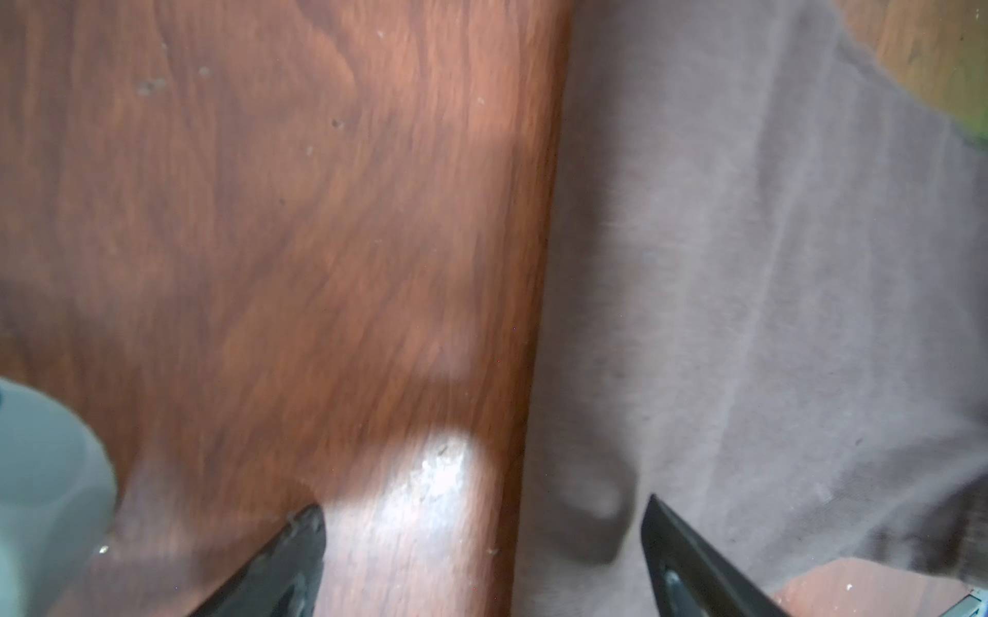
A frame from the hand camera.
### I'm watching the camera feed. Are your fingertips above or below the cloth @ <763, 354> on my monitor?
In the camera image, the fingertips are below the cloth @ <763, 354>.

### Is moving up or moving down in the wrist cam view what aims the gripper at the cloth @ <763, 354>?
Up, in its own frame.

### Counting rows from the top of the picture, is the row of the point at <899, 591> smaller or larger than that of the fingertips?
The row number is larger for the point at <899, 591>.

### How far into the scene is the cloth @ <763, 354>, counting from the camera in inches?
The cloth @ <763, 354> sits about 4.9 inches away.

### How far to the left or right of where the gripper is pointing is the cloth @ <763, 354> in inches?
Something like 3.9 inches to the right.

